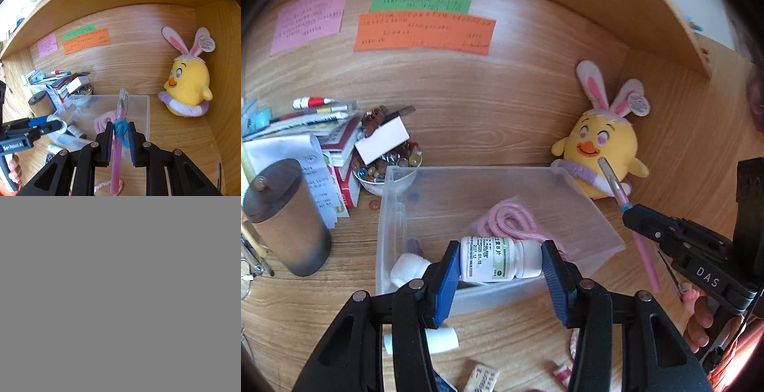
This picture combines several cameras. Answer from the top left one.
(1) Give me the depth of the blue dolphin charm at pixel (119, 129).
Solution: Looking through the camera, the blue dolphin charm at pixel (119, 129) is about 11.5 cm away.
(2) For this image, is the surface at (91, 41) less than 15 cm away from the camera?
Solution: no
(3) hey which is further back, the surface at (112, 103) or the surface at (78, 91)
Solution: Depth comparison of the surface at (112, 103) and the surface at (78, 91): the farther is the surface at (78, 91).
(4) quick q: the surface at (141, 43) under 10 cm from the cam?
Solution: no
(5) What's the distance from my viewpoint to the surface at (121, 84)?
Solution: In this image, the depth of the surface at (121, 84) is roughly 40.1 cm.
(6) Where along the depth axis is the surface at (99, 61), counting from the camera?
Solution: Measured from the camera, the surface at (99, 61) is 36.3 cm away.
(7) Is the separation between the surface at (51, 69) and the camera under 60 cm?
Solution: yes
